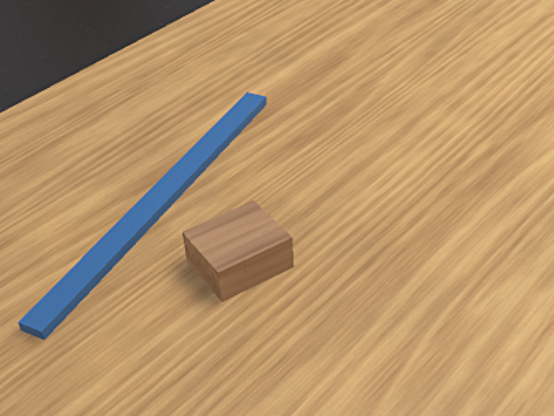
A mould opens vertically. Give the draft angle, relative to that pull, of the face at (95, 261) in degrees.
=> 89
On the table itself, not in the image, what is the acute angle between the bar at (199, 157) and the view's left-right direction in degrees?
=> 62
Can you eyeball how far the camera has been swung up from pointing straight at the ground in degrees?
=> 51
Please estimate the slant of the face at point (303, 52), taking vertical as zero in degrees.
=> 90
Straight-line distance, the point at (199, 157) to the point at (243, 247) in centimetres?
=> 8
